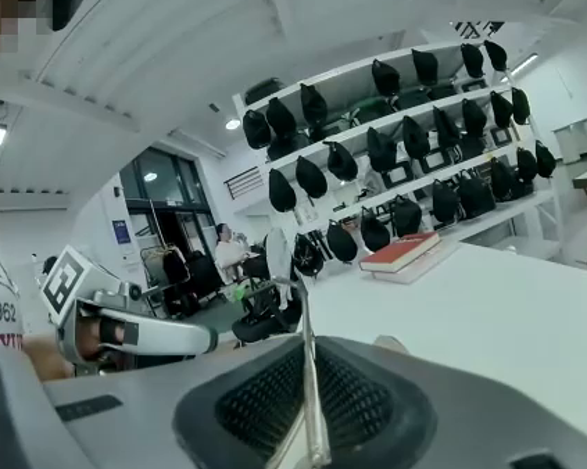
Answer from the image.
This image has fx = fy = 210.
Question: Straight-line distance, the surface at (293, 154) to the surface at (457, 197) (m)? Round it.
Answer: 0.97 meters

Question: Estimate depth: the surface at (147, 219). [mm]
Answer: 4179 millimeters

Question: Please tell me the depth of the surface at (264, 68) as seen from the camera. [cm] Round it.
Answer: 172 centimeters

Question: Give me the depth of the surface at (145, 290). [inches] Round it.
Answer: 125 inches

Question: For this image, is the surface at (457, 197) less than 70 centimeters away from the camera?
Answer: Nope

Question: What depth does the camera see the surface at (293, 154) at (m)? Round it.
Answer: 1.16 meters

